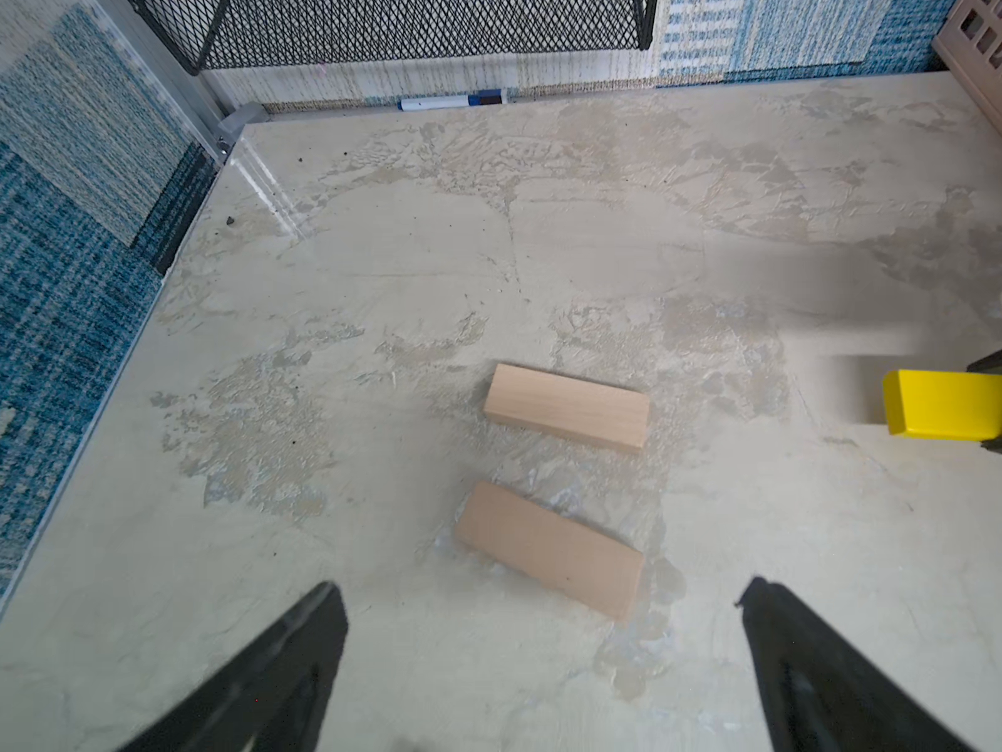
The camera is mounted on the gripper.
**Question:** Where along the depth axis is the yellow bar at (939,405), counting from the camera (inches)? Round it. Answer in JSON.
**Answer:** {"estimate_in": 8}

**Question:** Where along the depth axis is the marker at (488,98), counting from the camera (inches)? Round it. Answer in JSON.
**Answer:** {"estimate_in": 16}

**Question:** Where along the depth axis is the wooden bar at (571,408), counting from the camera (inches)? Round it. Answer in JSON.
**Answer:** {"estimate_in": 9}

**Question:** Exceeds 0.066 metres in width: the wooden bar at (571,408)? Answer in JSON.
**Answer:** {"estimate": false}

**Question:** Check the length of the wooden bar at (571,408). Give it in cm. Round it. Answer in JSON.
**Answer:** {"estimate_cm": 9}

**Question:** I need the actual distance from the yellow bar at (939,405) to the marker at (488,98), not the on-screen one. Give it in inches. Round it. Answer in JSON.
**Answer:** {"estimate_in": 16}

